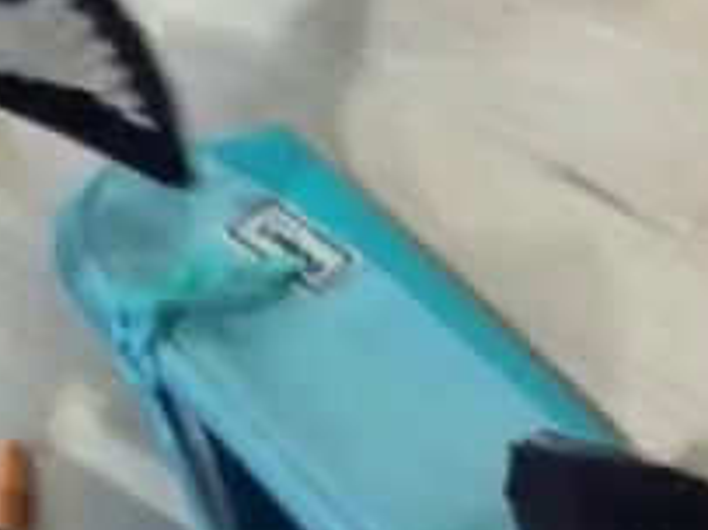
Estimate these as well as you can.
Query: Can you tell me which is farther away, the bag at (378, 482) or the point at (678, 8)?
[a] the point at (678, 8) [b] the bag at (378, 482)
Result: [a] the point at (678, 8)
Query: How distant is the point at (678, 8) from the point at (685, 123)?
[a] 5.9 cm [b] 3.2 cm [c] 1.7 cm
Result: [b] 3.2 cm
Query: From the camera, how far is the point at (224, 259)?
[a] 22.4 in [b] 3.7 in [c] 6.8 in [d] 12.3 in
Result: [d] 12.3 in
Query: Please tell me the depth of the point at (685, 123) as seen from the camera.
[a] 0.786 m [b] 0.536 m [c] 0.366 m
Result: [c] 0.366 m
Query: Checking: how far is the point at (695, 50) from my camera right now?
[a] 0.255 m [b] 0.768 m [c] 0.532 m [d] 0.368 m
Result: [d] 0.368 m
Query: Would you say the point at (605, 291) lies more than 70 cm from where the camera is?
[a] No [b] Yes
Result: [a] No
